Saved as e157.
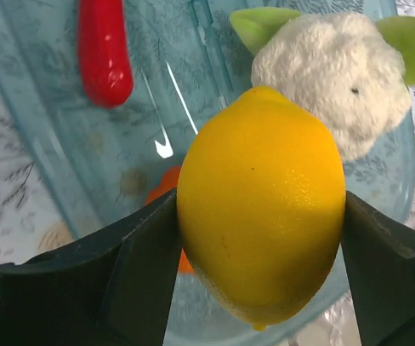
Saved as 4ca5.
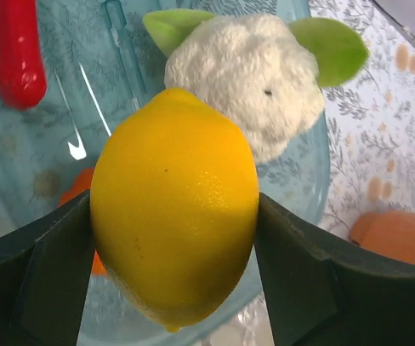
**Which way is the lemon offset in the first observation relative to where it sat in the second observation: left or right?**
right

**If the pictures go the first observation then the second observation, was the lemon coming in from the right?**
yes

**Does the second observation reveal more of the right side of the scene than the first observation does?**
yes

